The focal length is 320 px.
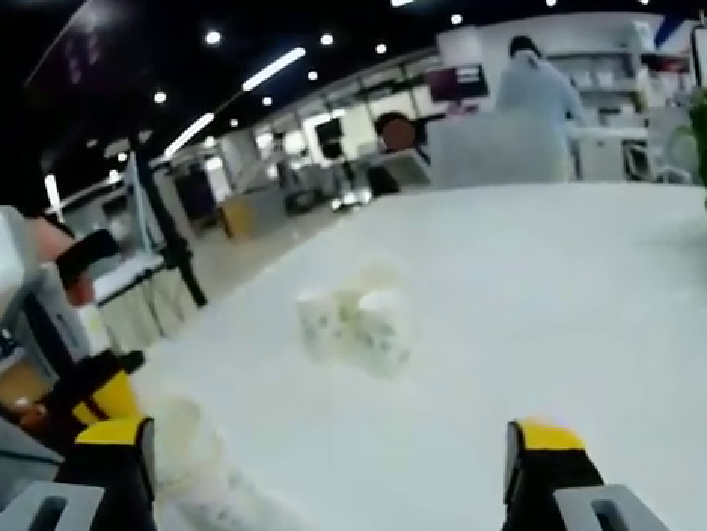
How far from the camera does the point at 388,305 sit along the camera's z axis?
312 millimetres

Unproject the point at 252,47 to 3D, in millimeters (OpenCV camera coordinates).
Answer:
(-1281, -2970, 3430)

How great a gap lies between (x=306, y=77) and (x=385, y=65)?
1.453 meters

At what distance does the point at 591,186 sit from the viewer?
74.6cm

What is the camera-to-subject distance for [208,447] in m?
0.165

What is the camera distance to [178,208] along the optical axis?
16.476ft

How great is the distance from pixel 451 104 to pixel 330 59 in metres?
2.996

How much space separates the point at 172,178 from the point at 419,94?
457.6 cm

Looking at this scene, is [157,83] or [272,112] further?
[272,112]

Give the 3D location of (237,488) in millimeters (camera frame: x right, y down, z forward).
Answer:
(-81, 161, 180)

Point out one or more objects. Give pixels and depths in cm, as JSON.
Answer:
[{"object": "person", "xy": [537, 74], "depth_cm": 164.9}, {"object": "white table", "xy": [552, 308], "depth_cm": 34.8}]

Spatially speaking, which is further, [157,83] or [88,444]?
[157,83]

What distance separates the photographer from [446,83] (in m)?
2.549

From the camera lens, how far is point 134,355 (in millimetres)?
510

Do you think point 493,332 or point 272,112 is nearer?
point 493,332

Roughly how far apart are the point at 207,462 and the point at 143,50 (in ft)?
13.318

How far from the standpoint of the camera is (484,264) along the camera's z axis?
511 millimetres

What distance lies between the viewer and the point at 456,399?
275mm
